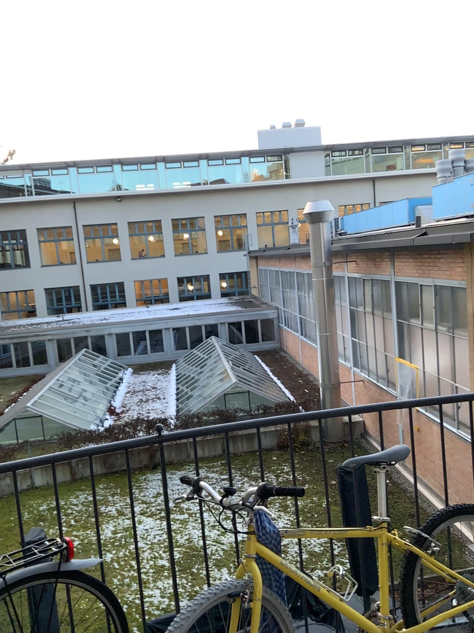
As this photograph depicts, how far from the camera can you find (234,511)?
72.3 inches

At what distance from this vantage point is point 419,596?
1933 mm

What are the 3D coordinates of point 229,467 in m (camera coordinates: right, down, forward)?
(-0.03, 0.65, 2.17)

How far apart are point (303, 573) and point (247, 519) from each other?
41 centimetres

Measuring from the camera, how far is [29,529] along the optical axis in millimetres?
1869

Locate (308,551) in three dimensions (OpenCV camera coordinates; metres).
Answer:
(0.29, 0.96, 2.10)

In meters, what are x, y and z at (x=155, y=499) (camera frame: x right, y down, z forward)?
(-0.30, 0.71, 1.96)

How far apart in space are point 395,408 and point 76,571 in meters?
1.34

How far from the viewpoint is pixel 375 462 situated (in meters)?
2.02

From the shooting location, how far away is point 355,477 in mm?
2006

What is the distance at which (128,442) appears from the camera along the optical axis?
191 cm

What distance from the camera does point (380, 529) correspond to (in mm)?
1975

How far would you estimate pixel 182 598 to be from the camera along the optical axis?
6.31ft

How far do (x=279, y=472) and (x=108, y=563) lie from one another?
767 millimetres

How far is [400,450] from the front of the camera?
6.74ft
